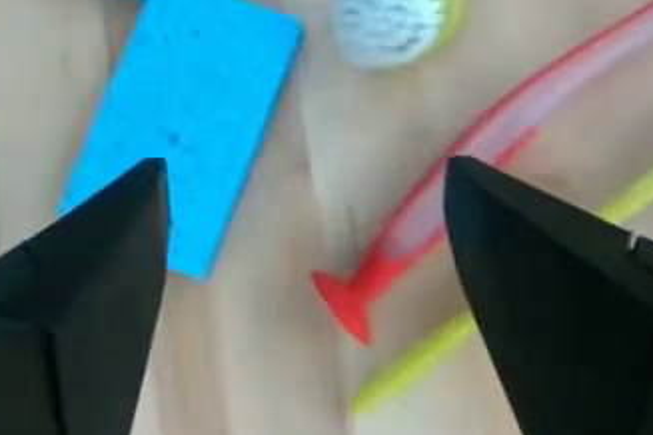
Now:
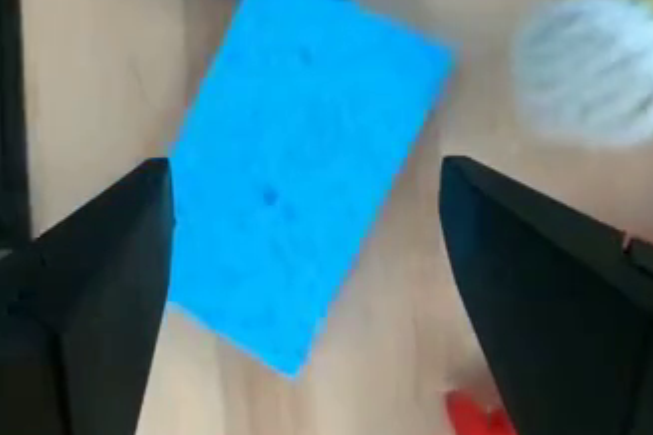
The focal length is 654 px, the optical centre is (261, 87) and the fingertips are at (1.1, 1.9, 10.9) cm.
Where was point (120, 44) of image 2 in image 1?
[54, 44]
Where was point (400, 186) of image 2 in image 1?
[271, 123]
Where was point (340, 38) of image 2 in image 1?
[220, 21]
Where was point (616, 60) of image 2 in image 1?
[394, 4]
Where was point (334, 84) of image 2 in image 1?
[218, 54]
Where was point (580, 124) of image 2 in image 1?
[378, 50]
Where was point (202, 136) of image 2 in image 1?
[121, 103]
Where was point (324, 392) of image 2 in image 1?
[223, 283]
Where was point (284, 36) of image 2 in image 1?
[179, 23]
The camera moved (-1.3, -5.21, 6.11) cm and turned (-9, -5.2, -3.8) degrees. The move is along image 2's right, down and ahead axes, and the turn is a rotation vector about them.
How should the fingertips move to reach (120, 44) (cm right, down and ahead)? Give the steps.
Match in image 1: (54, 44)
Lens distortion: small
Corrected for the turn = (54, 44) rotated by (9, 5.2, 3.8) degrees = (120, -71)
Shift in y = -71 - 44 = -115 px
Pixels from centre = -71 - 87 = -158 px
Depth = (focal length * move down - pixels from centre * move ahead) / shift = (654 * (-5.21) - (-158) * 6.11) / (-115) = (-3407.34 - (-965.38)) / (-115) = -2441.96 / (-115) = 21.2 cm
Right of the camera = (x - centre x) * depth / focal length = (120 - 261) * 21.2 / 654 = -4.6 cm
Down from the camera = (y - centre y) * depth / focal length = (44 - 87) * 21.2 / 654 = -1.4 cm
Offset = (right, down, depth) - fingertips = (-4.6, -1.4, 21.2) - (1.1, 1.9, 10.9) = (-5.7, -3.3, 10.3) cm
Between the fingers? no
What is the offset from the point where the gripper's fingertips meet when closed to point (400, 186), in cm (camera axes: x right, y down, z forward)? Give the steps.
Match in image 1: (271, 123)
Lens distortion: small
Corrected for the turn = (271, 123) rotated by (9, 5.2, 3.8) degrees = (332, 23)
Shift in y = 23 - 186 = -163 px
Pixels from centre = 23 - 87 = -64 px
Depth = (focal length * move down - pixels from centre * move ahead) / shift = (654 * (-5.21) - (-64) * 6.11) / (-163) = (-3407.34 - (-391.04)) / (-163) = -3016.3 / (-163) = 18.5 cm
Right of the camera = (x - centre x) * depth / focal length = (400 - 261) * 18.5 / 654 = 3.9 cm
Down from the camera = (y - centre y) * depth / focal length = (186 - 87) * 18.5 / 654 = 2.8 cm
Offset = (right, down, depth) - fingertips = (3.9, 2.8, 18.5) - (1.1, 1.9, 10.9) = (2.8, 0.9, 7.6) cm
Between the fingers? no
